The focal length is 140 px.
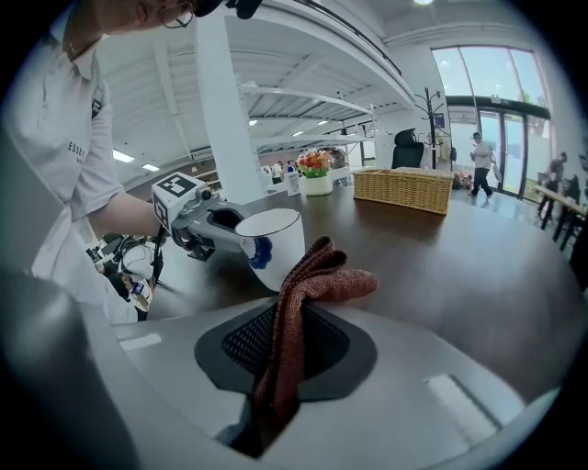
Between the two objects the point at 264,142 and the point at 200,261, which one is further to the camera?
the point at 264,142

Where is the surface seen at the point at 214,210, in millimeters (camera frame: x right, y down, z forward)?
(-133, -34, 215)

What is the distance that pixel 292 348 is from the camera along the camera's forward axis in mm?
84

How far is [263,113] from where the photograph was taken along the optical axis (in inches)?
48.31

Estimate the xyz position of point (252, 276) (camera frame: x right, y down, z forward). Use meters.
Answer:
(-0.066, 0.074, 0.213)

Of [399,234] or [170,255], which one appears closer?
[399,234]

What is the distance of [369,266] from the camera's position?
7.35 inches

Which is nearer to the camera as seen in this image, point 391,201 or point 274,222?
point 274,222

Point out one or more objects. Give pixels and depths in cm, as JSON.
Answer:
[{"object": "mug", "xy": [273, 244], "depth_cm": 13.8}, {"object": "cloth", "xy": [290, 321], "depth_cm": 8.8}]

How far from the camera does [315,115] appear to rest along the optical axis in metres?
1.546

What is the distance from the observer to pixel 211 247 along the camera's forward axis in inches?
7.50

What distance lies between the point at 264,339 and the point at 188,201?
8.69 inches

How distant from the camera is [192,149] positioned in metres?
3.668

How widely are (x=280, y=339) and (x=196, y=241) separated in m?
0.207

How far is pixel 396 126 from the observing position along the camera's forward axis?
3.056 meters

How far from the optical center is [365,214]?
345 millimetres

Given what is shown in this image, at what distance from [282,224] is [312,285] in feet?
0.267

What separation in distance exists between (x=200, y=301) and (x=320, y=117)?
234.8 cm
